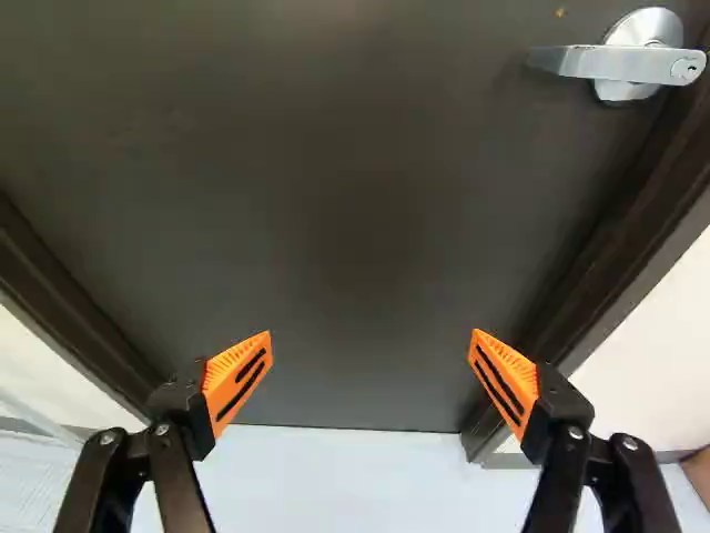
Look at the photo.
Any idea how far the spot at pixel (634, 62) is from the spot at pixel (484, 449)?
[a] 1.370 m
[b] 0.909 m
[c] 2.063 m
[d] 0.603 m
b
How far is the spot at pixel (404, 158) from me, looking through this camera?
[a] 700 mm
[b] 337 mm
b
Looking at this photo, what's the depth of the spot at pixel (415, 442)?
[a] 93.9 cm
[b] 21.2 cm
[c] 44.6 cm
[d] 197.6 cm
a
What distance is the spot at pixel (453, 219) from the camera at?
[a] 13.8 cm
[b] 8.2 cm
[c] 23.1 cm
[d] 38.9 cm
d
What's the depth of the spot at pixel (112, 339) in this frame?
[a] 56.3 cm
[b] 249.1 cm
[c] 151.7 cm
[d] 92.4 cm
a
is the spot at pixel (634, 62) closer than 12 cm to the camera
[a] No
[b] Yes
a
